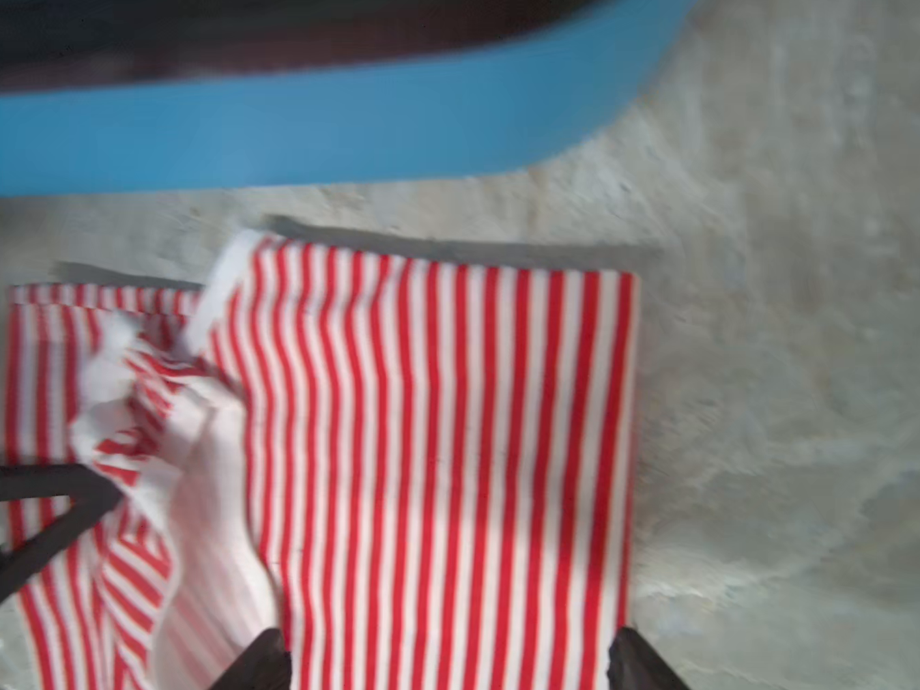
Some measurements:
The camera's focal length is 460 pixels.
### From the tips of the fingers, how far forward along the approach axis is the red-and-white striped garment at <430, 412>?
3.0 in

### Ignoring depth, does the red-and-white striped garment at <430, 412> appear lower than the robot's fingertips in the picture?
no

